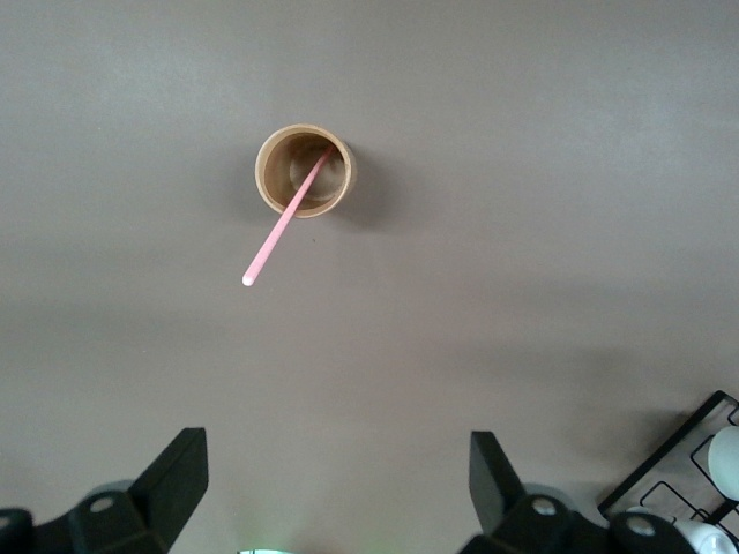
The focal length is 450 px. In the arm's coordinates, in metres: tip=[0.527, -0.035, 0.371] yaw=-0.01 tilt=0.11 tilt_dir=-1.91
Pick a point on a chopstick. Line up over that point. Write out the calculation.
Chopstick: pixel (281, 229)
Where the gripper would land: (370, 261)
Offset right in the picture ≈ -0.069 m
Offset up in the picture ≈ 0.055 m
Picture right, in the arm's axes = (cos(yaw), sin(yaw)) = (cos(-0.01), sin(-0.01)) = (1.000, -0.010)
Picture up, in the arm's axes = (-sin(yaw), cos(yaw)) = (0.010, 1.000)
Move = offset right * picture right + offset up * picture up = -0.069 * (1.000, -0.010) + 0.055 * (0.010, 1.000) = (-0.068, 0.056) m
New position = tip + move = (0.527, -0.035) + (-0.068, 0.056) = (0.459, 0.021) m
Length of the move = sqrt((-0.068)^2 + 0.056^2) = 0.088 m
Lined up before moving (within 0.02 m)? 0.088 >= 0.02, so no
